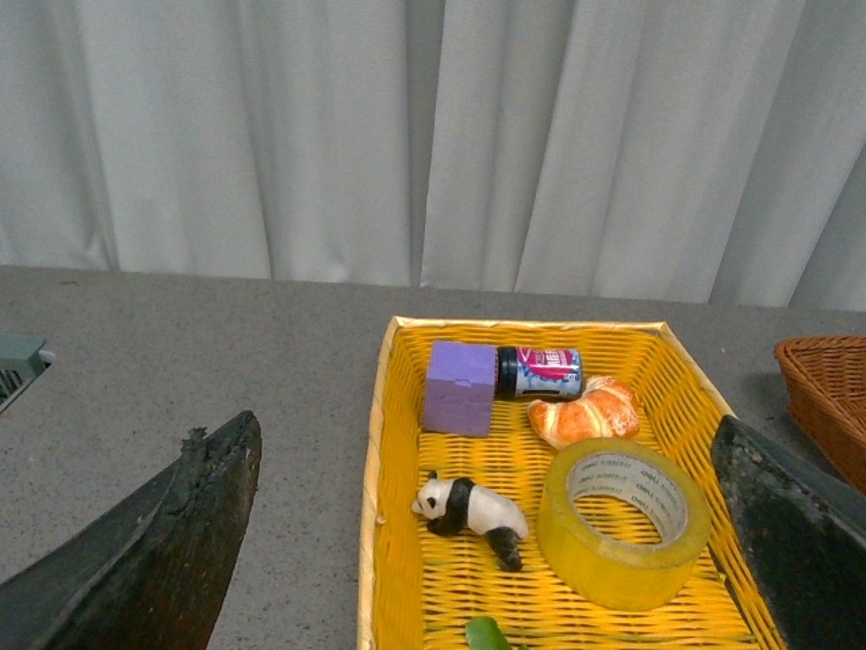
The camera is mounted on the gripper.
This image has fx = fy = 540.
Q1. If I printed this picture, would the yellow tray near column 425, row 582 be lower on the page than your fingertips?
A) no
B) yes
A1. B

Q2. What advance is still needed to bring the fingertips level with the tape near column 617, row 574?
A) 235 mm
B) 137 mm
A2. B

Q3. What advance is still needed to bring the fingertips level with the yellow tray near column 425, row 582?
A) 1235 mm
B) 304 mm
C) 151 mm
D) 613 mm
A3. C

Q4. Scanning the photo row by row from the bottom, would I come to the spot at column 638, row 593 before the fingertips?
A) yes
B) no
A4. A

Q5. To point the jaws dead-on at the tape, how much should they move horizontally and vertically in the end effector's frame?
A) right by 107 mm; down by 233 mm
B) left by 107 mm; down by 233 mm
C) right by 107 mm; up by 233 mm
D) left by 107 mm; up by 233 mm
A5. A

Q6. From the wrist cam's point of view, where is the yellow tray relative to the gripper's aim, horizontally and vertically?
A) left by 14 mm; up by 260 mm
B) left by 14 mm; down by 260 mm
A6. B

